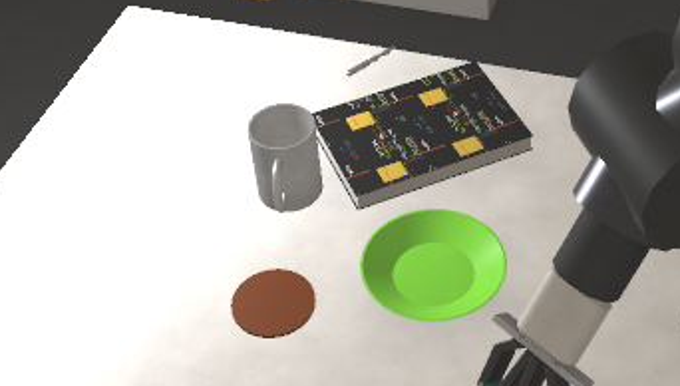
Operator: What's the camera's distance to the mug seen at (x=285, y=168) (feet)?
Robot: ~4.4ft
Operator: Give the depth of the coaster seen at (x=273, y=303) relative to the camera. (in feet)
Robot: ~4.3ft
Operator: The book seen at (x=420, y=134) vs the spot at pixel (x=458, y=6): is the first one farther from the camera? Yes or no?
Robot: no
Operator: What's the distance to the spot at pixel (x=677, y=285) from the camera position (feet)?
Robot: ~4.2ft
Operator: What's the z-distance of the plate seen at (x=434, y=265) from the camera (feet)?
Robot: ~4.3ft
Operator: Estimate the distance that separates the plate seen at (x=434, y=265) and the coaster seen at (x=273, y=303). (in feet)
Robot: ~0.6ft
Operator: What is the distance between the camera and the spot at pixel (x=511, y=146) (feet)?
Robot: ~4.7ft
